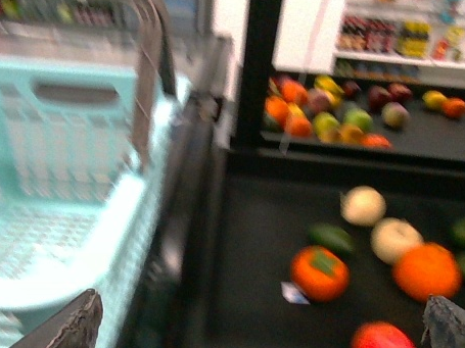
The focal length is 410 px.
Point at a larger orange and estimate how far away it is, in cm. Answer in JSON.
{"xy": [426, 271], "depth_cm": 67.5}
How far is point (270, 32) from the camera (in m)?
0.780
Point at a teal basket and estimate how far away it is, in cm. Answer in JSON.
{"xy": [29, 207], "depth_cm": 51.8}
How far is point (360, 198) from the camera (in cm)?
86.3
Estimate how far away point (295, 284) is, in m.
0.692
